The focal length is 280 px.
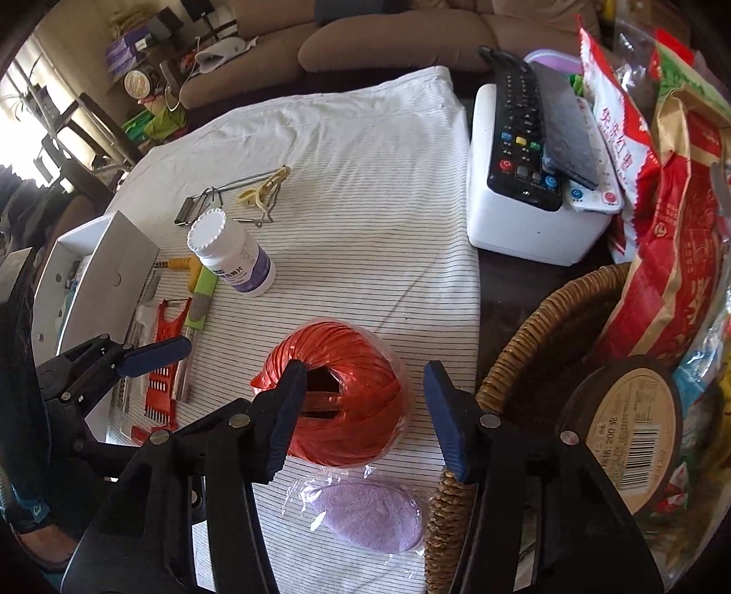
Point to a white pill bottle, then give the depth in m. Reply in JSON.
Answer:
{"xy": [230, 257], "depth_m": 0.215}

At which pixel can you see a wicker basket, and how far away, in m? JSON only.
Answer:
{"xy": [516, 360], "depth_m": 0.137}

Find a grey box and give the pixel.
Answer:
(87,278)

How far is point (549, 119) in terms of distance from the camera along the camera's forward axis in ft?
0.43

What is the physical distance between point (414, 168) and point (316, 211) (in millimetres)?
124

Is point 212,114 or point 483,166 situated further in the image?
point 212,114

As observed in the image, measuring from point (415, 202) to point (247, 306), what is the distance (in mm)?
206

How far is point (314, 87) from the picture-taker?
2.554ft

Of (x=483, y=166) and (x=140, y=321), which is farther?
(x=140, y=321)

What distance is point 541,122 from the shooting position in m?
0.15

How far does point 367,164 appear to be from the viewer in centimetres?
32.0

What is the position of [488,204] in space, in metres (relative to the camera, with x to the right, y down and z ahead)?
(0.090, -0.064, 0.182)

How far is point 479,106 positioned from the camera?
8.28 inches

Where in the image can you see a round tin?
[626,430]

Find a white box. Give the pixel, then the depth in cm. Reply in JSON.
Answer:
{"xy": [525, 219], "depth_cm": 17.8}

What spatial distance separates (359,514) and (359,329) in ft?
0.47

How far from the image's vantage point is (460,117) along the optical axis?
314mm

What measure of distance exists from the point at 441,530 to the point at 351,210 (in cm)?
29.1

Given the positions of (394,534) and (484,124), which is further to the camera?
(484,124)

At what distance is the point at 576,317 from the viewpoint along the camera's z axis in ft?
0.49

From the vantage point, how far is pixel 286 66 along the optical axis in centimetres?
69.7

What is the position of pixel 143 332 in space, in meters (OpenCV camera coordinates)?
(-0.293, 0.052, 0.289)
